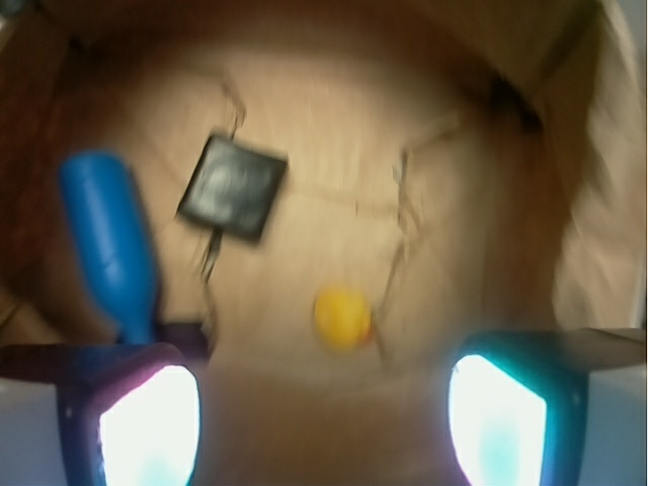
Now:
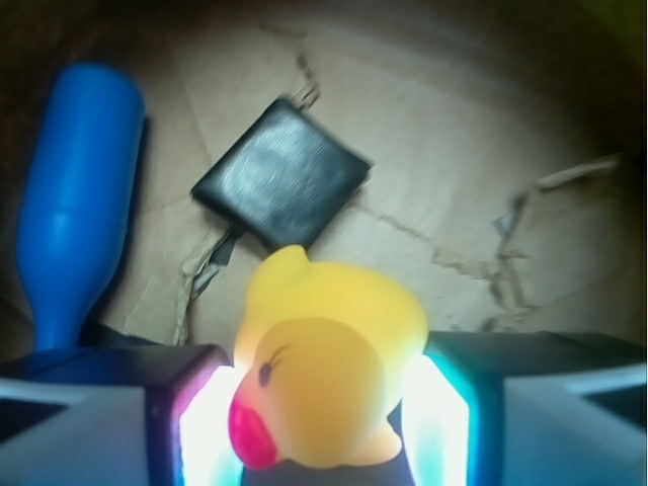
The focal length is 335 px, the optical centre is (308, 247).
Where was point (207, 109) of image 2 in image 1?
[167, 147]
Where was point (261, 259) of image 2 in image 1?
[240, 245]
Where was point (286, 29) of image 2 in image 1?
[205, 65]
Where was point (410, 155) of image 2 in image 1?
[323, 140]
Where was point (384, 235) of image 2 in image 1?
[318, 204]
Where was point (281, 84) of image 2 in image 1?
[216, 111]
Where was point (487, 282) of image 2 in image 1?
[394, 217]
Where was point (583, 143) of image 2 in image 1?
[448, 95]
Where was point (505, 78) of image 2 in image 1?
[379, 62]
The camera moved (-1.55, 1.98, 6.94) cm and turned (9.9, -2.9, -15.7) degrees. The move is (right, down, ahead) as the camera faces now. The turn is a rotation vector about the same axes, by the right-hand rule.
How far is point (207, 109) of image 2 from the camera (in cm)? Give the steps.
Same point in image 1: (167, 147)
Lens distortion: small
Corrected for the turn = (167, 147) rotated by (-9.9, 2.9, 15.7) degrees = (214, 178)
Parallax in y = 178 − 109 = 69 px
Pixels from centre = 178 − 247 = -69 px
Depth = (focal length × move down − pixels from centre × move ahead) ÷ parallax = (335 × 1.98 − (-69) × 6.94) ÷ 69 = (663.3 − (-478.86)) ÷ 69 = 1142.16 ÷ 69 = 16.6 cm
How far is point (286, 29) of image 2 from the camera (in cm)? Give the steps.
Same point in image 1: (205, 65)
Lens distortion: too large to triangulate
Estimated depth ≈ 17.4 cm
